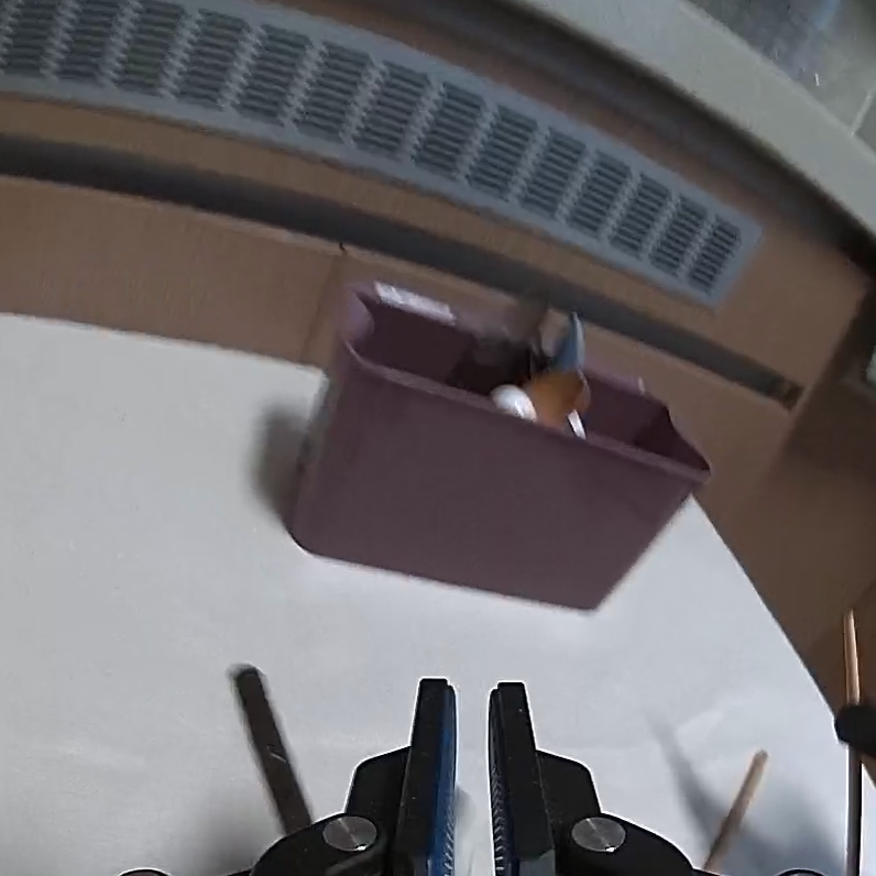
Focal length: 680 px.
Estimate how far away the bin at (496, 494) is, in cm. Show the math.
Physical span ≈ 12.3 cm
Opposite edges: (464, 587), (541, 350)
Apparent span = sqrt((541 - 464)^2 + (587 - 350)^2) = 249 px
Depth = focal length * physical span / apparent span = 680 * 12.3 / 249 = 33.6 cm
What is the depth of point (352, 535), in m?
0.313
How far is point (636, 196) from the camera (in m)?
0.421
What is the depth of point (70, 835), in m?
0.171
